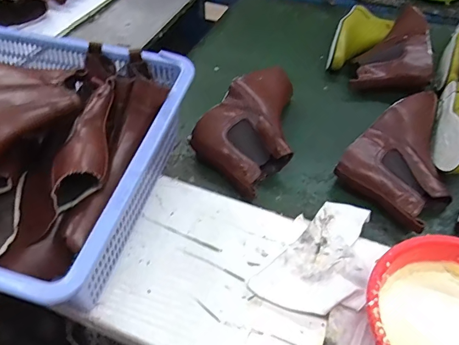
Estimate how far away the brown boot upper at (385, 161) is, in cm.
66.9
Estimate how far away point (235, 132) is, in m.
0.680
